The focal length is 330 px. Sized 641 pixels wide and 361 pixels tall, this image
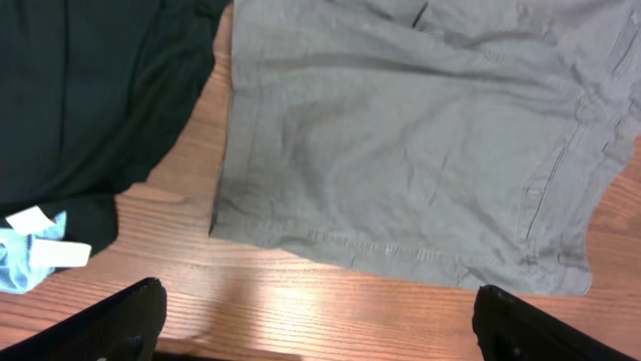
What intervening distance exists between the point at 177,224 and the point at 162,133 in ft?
0.340

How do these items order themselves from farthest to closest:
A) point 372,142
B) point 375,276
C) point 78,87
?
point 375,276
point 372,142
point 78,87

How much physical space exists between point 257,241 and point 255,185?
6.9 cm

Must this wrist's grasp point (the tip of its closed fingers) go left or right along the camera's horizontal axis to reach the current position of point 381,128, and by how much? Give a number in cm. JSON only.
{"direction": "right", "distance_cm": 7.0}

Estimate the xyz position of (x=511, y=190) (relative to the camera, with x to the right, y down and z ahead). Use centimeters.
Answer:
(25.1, 1.1, 42.9)

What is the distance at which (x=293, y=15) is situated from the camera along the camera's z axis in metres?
0.342

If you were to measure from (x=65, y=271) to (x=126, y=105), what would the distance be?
20.7cm

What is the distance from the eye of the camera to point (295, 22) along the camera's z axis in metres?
0.344

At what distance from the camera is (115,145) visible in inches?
12.59

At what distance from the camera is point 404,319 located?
0.448 metres

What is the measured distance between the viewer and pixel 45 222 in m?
0.321

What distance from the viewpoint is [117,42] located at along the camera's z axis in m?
0.299

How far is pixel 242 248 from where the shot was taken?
38.9 centimetres

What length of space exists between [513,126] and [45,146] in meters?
0.518

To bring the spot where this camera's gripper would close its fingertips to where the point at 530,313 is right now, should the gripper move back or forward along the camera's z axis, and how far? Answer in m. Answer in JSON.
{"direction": "back", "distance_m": 0.022}

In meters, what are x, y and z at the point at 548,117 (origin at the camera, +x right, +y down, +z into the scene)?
(0.292, -0.082, 0.416)

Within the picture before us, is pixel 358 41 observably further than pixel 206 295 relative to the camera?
No

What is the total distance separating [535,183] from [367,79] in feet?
0.888

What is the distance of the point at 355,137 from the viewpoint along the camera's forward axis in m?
0.381

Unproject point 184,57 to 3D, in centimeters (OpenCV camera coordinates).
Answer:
(-13.1, -11.8, 30.8)

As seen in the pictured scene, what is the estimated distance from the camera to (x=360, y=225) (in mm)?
404

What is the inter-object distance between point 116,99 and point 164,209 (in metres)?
0.124

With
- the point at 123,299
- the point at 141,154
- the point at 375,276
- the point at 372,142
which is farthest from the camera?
the point at 375,276

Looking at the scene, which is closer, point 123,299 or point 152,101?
point 123,299

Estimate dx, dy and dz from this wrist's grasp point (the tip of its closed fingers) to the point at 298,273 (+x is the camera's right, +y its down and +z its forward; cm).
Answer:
(-2.8, 8.1, 31.3)

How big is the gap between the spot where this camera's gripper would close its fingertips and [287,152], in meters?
0.287

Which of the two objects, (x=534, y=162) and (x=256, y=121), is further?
(x=534, y=162)
